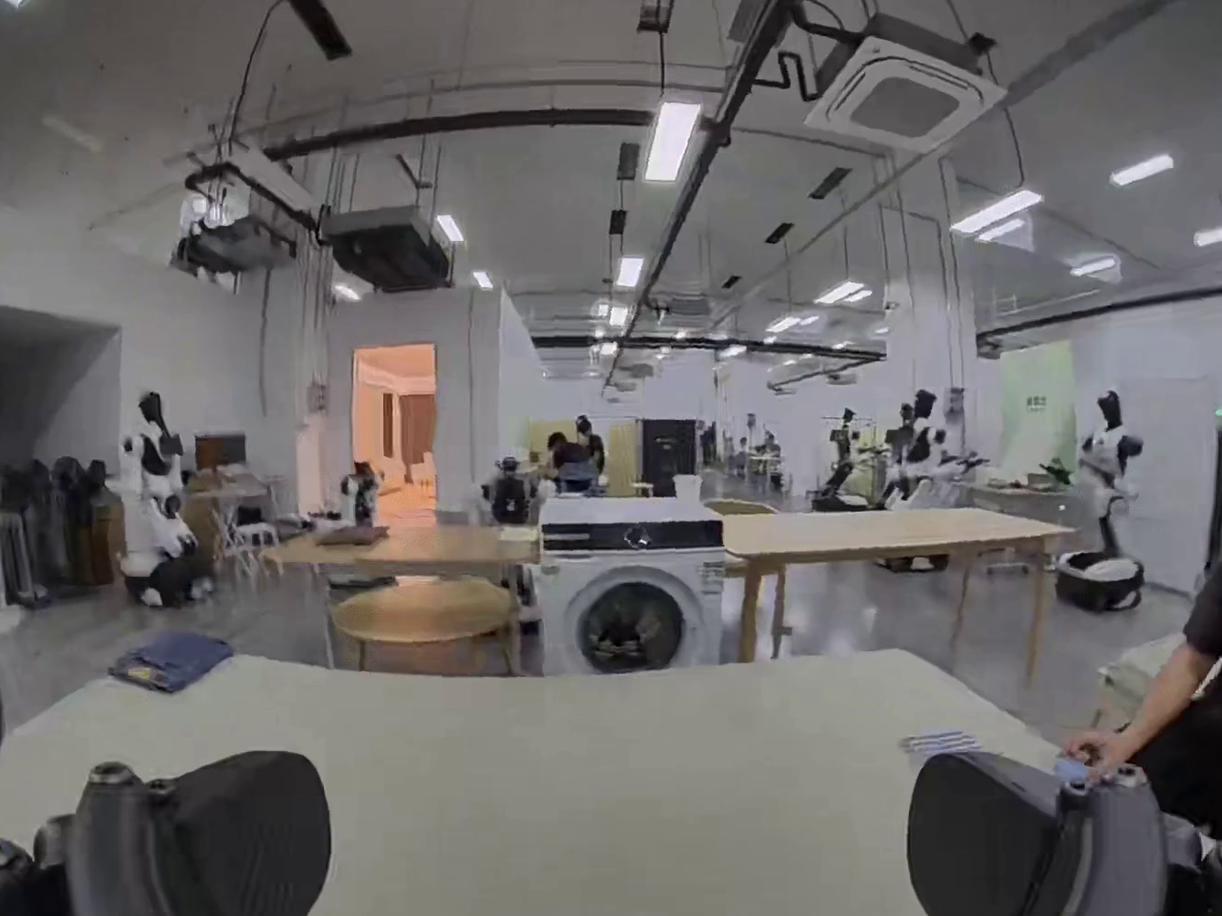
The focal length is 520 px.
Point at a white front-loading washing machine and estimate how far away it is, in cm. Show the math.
Position in the image: (631, 574)
Edge pixels: (538, 583), (721, 590)
Size in pixels = √((721 − 538)² + (590 − 583)²) = 183 px
Real size ≈ 58.2 cm
Depth = focal length × real size / size in pixels = 520 × 58.2 / 183 = 165.4 cm
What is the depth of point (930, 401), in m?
3.90
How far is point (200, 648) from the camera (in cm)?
96.9
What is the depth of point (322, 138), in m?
3.12
